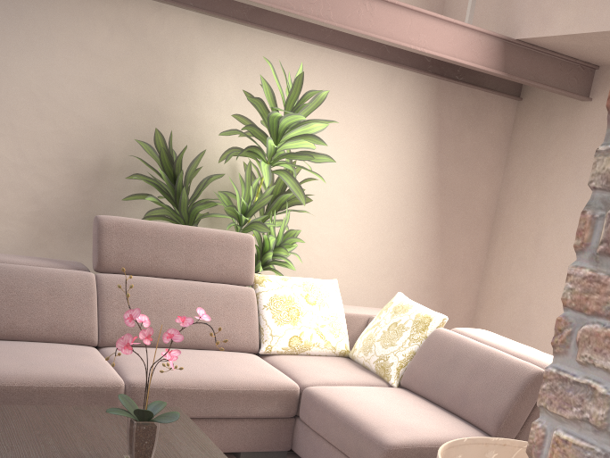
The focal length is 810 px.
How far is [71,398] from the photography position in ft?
10.5

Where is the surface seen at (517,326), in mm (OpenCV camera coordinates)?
(1489, 658, 5588)

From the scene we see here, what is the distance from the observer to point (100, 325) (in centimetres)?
379

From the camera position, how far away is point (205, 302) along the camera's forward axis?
13.3 feet

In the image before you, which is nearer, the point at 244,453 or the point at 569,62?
the point at 244,453

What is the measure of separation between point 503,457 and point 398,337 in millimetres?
2370

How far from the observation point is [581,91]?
5.28 meters

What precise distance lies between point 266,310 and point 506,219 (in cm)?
242

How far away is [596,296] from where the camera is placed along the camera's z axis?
1.04 metres

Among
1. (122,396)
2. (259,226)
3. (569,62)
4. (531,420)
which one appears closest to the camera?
(122,396)

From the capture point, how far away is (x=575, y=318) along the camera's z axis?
3.54 feet

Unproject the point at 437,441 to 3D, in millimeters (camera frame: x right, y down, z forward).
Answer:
(513, 815, 3057)

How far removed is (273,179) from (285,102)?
646 millimetres

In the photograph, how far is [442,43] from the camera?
481cm

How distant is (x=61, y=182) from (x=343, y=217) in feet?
5.73

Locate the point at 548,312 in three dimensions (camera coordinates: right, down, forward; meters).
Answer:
(1.63, 0.53, 5.34)

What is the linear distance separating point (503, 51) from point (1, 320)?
316 centimetres

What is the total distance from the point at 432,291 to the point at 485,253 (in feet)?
1.71

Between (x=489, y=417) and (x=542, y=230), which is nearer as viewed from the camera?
(x=489, y=417)

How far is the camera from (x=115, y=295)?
12.7ft

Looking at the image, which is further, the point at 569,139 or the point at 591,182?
the point at 569,139

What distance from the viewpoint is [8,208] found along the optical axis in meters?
4.64

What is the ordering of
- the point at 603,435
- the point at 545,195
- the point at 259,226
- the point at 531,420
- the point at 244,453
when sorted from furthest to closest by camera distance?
1. the point at 545,195
2. the point at 259,226
3. the point at 244,453
4. the point at 531,420
5. the point at 603,435
